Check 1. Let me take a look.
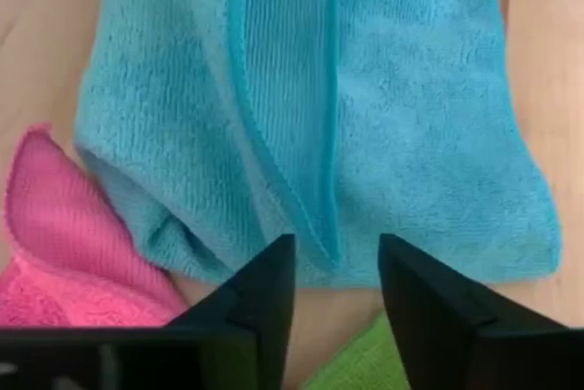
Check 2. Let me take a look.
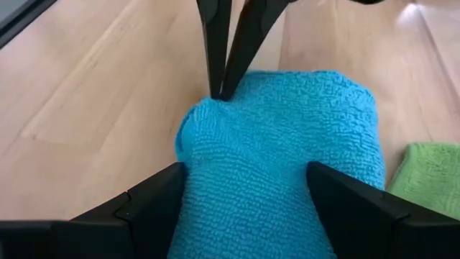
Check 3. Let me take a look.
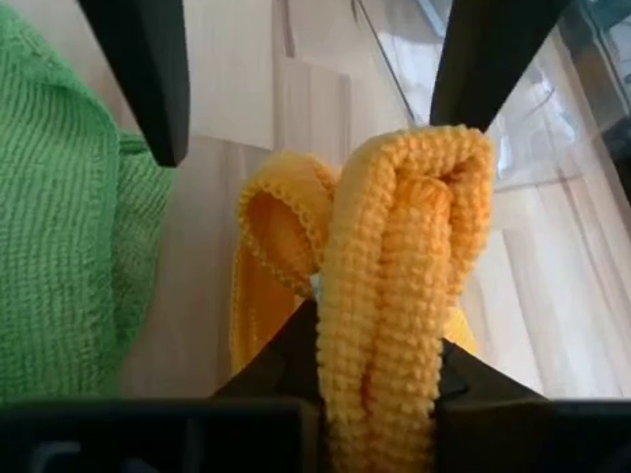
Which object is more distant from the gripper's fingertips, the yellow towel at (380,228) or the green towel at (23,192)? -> green towel
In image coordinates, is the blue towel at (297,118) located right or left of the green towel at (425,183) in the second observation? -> left
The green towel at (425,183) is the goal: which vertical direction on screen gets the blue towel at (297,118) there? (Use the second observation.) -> down
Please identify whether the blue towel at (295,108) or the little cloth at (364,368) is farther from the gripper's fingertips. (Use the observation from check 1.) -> blue towel
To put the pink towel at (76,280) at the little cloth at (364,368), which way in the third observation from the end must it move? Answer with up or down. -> down
